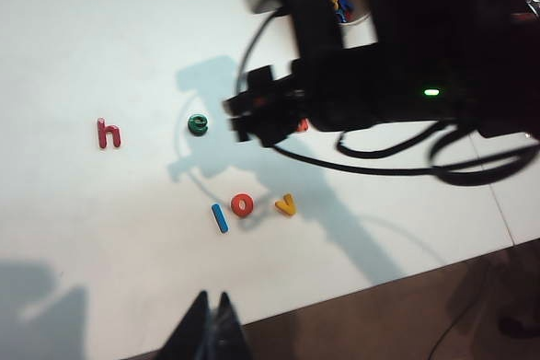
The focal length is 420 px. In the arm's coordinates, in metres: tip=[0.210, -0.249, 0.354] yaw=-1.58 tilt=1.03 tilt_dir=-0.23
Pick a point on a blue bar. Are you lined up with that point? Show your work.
Blue bar: at (218, 212)
Where the gripper would land, going straight down: (113, 344)
Error right in the picture ≈ 0.084 m
Error up in the picture ≈ 0.128 m
Picture right, in the arm's axes = (cos(yaw), sin(yaw)) = (cos(-1.58), sin(-1.58)) = (-0.009, -1.000)
Picture up, in the arm's axes = (-sin(yaw), cos(yaw)) = (1.000, -0.009)
Move = error right * picture right + error up * picture up = 0.084 * (-0.009, -1.000) + 0.128 * (1.000, -0.009) = (0.127, -0.085) m
Target = tip + move = (0.210, -0.249) + (0.127, -0.085) = (0.337, -0.334) m
Length of the move = sqrt(0.127^2 + (-0.085)^2) = 0.153 m
Lined up (within 0.02 m)? 0.153 >= 0.02, so no
